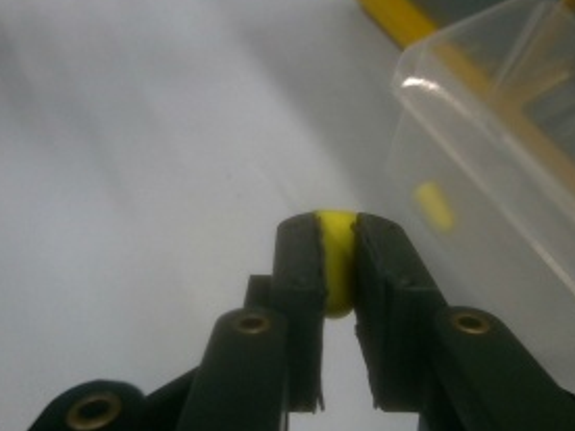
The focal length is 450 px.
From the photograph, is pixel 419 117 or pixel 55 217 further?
pixel 55 217

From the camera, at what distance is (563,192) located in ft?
0.432

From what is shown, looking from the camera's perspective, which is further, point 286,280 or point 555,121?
point 555,121

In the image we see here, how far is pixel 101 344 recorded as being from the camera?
8.14 inches

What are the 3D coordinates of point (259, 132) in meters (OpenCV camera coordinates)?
(-0.016, -0.049, 0.268)

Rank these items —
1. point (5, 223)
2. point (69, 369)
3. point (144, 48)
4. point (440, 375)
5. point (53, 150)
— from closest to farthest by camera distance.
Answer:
point (440, 375)
point (69, 369)
point (5, 223)
point (53, 150)
point (144, 48)

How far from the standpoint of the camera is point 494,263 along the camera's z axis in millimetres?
187

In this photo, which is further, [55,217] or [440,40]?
[55,217]

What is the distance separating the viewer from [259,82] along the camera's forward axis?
28.6cm

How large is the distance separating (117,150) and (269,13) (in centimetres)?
14.6

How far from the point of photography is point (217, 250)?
0.231 m

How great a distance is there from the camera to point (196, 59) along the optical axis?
0.960 ft

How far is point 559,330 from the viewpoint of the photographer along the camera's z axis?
17.0cm

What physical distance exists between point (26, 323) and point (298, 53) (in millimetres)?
222

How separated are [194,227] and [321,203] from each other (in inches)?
2.72

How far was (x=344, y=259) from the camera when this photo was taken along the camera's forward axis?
0.307 ft

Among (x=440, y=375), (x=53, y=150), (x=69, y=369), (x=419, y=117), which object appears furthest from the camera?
(x=53, y=150)

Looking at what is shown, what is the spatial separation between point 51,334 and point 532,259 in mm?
206

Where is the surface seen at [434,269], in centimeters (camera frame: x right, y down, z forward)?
(7.6, 2.8, 23.2)

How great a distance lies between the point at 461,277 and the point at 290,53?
0.178 m

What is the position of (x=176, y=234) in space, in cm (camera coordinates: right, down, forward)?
(-5.7, 1.0, 23.4)

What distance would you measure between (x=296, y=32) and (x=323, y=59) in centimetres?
3.0

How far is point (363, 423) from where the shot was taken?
0.197m
